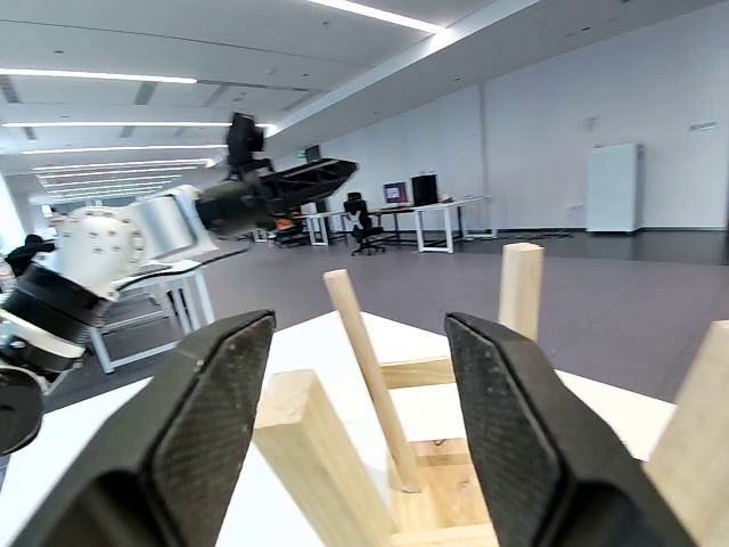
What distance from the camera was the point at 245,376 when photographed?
8.0 cm

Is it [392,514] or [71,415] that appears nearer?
[392,514]

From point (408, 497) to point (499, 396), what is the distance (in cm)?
27.8

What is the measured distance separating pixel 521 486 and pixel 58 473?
60.1cm

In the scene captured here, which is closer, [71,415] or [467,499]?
[467,499]

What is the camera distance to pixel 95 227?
0.910 ft

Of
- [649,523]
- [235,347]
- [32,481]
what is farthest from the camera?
[32,481]

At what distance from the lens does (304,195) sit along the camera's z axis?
318mm

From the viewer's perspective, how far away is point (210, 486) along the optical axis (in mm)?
64

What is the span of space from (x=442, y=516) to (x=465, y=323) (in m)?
0.258

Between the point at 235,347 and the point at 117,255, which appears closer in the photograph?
the point at 235,347

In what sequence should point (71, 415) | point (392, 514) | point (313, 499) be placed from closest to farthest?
point (313, 499) → point (392, 514) → point (71, 415)

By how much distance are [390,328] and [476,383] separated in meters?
0.659

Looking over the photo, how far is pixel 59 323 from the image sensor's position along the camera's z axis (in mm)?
285

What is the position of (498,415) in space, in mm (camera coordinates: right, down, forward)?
(27, 24, 68)

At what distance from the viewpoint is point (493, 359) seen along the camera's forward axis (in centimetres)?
7.0

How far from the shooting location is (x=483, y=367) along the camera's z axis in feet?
0.246

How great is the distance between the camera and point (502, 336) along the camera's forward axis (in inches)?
2.97

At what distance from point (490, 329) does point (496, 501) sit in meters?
0.035

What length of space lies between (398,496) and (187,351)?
0.951 feet

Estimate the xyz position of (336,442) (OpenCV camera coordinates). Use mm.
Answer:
(-14, 79, 186)

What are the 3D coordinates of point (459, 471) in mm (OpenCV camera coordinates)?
(90, 163, 320)

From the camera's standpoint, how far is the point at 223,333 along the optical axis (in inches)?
3.02
